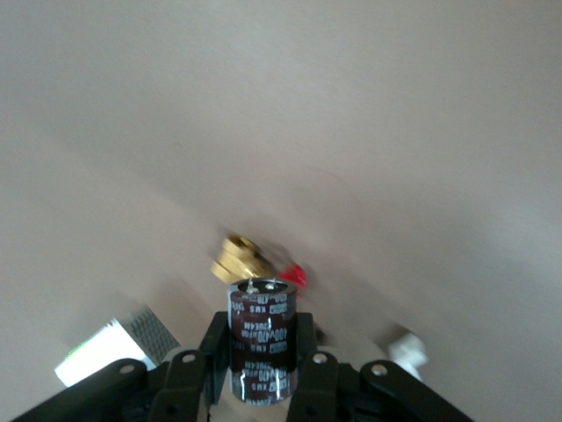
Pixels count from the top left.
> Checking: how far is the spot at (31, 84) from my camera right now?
303mm
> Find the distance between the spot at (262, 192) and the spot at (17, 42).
253mm
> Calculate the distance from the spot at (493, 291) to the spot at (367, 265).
101mm
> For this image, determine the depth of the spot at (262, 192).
287mm
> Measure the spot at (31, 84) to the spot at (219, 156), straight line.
186mm
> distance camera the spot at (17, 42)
297mm
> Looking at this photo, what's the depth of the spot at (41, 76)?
300mm
